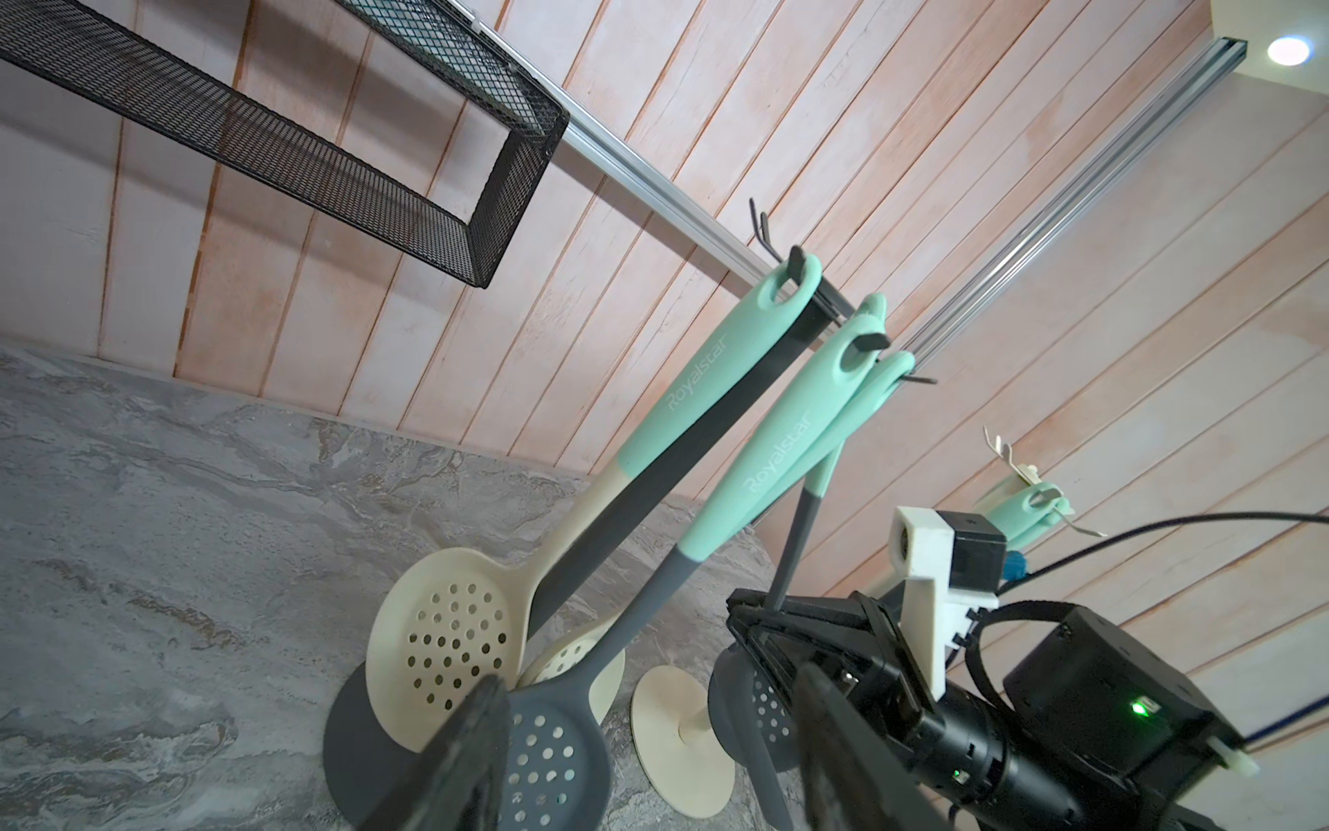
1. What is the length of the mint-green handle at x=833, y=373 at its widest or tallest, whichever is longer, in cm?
11.0
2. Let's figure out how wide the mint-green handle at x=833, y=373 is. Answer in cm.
1.9
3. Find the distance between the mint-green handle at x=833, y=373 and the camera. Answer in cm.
15.8
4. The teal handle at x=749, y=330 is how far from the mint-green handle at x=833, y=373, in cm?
3.2
